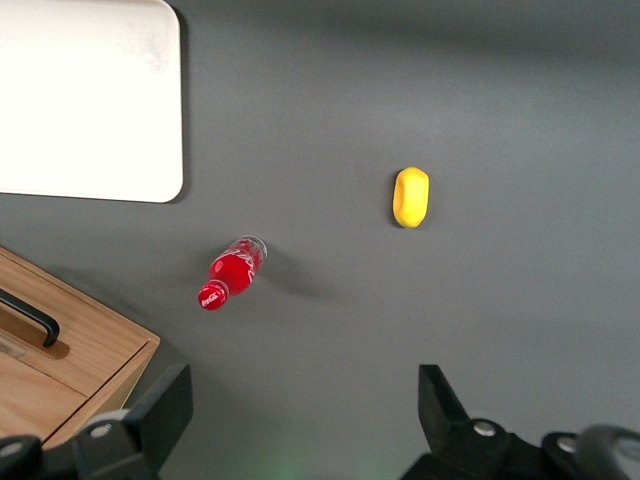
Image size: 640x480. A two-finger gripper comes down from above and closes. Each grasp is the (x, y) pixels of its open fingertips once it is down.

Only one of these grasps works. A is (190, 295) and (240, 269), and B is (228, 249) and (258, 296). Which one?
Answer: A

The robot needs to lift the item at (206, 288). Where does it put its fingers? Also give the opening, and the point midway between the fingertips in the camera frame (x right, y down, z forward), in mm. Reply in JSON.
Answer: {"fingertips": [[199, 275], [236, 302]], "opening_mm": 51, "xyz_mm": [-119, 55, 430]}

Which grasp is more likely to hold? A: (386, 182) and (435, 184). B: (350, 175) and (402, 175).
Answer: A

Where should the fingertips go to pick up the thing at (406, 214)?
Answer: [[387, 196], [430, 197]]

